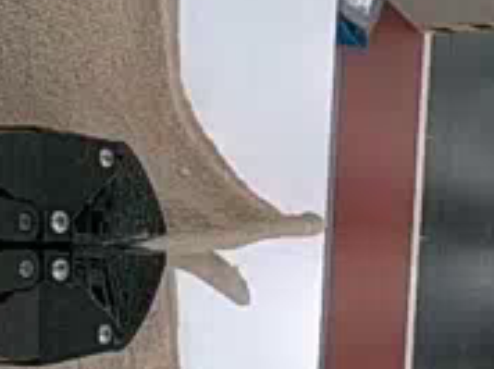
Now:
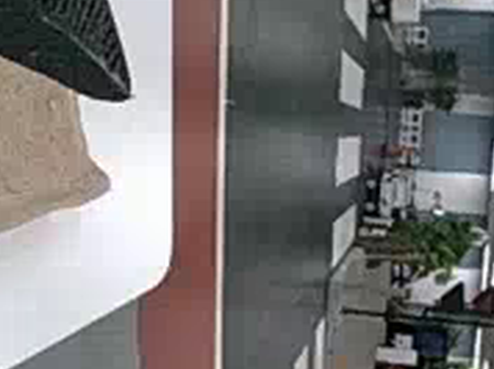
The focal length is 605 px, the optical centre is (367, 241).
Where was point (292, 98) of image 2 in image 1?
[487, 227]
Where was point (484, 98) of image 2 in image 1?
out of view
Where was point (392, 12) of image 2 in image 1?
out of view
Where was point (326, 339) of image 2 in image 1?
out of view
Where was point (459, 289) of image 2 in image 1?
out of view
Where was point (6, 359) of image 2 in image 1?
out of view
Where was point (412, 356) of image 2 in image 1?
out of view
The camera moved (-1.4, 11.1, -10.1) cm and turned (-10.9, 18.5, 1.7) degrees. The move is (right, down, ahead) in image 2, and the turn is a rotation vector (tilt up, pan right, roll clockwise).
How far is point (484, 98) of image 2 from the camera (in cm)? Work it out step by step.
Same point in image 1: out of view, so can't triangulate
Estimated depth ≈ 1503.8 cm
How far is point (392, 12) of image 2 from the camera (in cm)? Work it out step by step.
Same point in image 1: out of view, so can't triangulate
Estimated depth ≈ 873.9 cm
